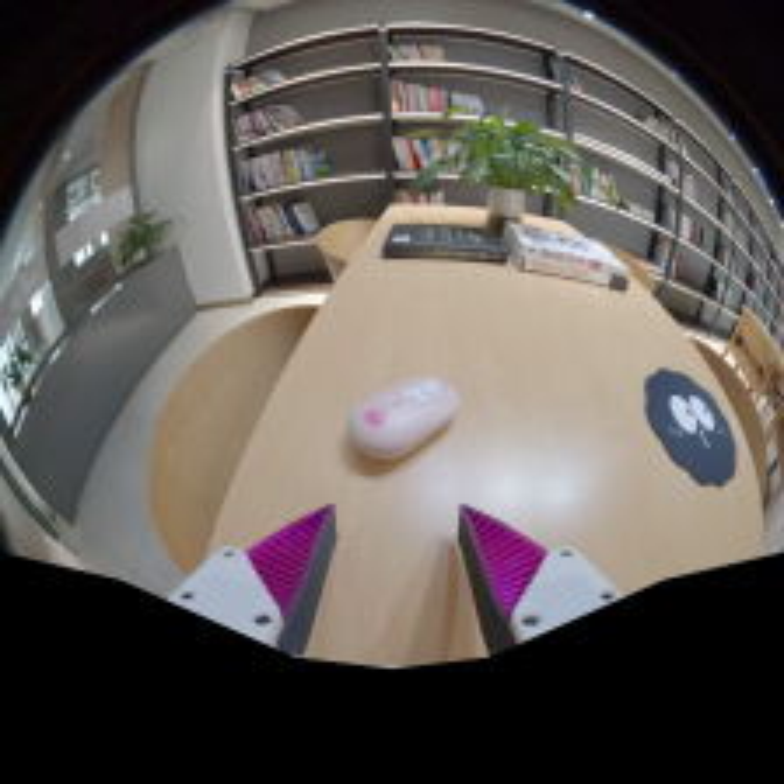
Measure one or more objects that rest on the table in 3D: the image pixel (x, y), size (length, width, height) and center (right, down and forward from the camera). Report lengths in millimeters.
- pink computer mouse: [400, 418], [97, 50, 35], [13, 24, 256] mm

